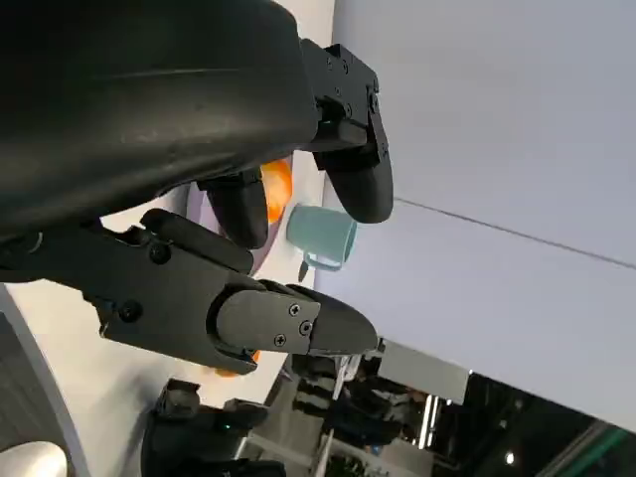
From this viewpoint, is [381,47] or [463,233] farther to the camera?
[463,233]

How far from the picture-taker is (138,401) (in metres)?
0.34

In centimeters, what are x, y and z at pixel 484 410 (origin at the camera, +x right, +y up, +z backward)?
(172.6, -184.0, -416.2)

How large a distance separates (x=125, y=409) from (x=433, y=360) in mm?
1597

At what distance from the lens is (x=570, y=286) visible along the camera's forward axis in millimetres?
679

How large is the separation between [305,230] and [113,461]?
1.253 feet

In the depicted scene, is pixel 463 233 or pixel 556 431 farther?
pixel 556 431

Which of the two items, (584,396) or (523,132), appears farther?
(584,396)

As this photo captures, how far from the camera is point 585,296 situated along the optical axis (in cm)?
67.8

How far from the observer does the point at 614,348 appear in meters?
0.71

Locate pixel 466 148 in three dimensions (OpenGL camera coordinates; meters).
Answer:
(0.228, 0.147, -0.623)

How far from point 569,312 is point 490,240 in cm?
20.2

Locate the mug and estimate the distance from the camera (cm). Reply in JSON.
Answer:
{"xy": [324, 236], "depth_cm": 60.3}

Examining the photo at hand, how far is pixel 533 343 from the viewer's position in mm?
777

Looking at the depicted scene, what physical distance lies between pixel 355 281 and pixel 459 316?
233 millimetres

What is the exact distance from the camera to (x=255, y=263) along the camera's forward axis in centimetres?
46.3

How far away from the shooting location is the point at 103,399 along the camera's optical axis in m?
0.29

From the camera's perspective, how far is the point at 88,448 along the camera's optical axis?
29.2cm
